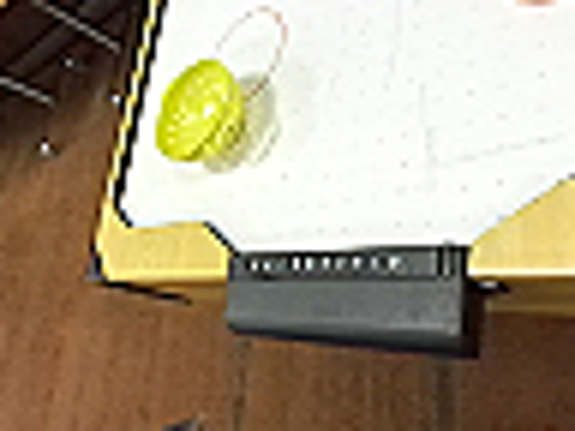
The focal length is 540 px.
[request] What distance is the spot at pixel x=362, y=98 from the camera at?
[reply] Approximately 482mm
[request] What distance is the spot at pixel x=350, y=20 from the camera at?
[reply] Approximately 524mm
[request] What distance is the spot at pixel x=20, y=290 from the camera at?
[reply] Approximately 2785mm
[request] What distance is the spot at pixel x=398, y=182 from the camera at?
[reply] Approximately 427mm
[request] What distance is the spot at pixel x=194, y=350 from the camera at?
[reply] Approximately 1723mm
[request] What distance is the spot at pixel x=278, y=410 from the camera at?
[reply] Approximately 1424mm
